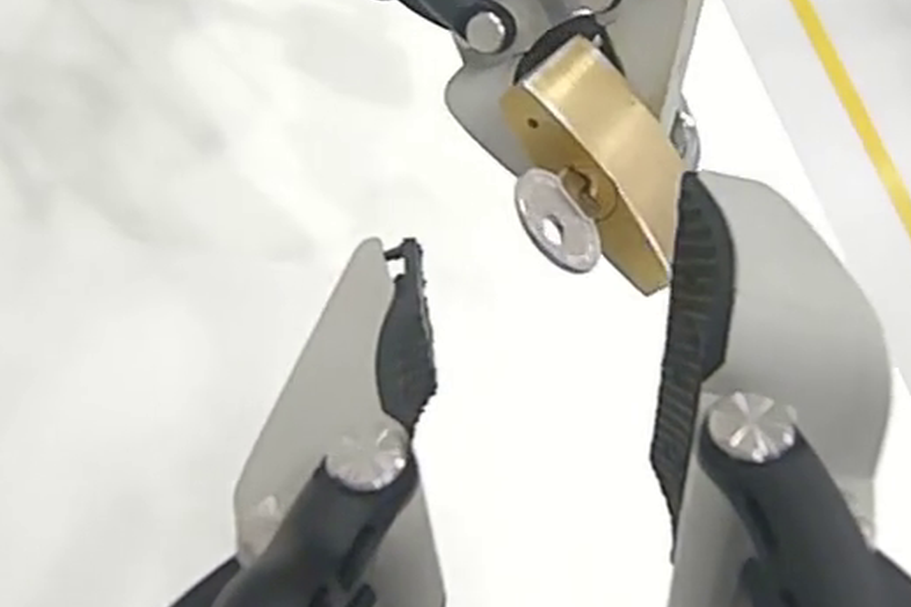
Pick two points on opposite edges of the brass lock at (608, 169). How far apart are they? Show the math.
Actual size ~ 2.2 cm
Opposite edges: (574, 197), (662, 127)
Size in pixels = sqrt((662 - 574)**2 + (197 - 127)**2) = 112 px
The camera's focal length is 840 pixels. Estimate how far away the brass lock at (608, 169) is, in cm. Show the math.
Depth = focal length * actual size / size in pixels = 840 * 2.2 / 112 = 16.5 cm
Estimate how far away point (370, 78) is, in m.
0.358
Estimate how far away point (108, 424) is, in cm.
25.3
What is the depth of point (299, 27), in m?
0.347
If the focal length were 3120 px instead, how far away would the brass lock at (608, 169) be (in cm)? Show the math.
Depth = focal length * actual size / size in pixels = 3120 * 2.2 / 112 = 61.3 cm
